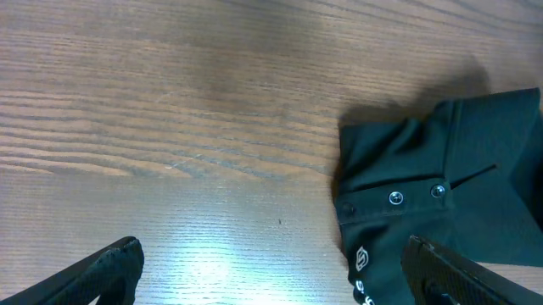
In the gripper's camera frame, the direction toward the logo at (362,257) is down.
I need to move sideways to line up with the dark cloth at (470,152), and the move is 197 mm right.
Along the tool axis, the dark cloth sits beyond the tool tip by 175 mm.
The lateral correction needed for the logo at (362,257) is to the right.
Projected onto the approach axis, the distance from the fingertips to the logo at (362,257) comes to 128 mm.
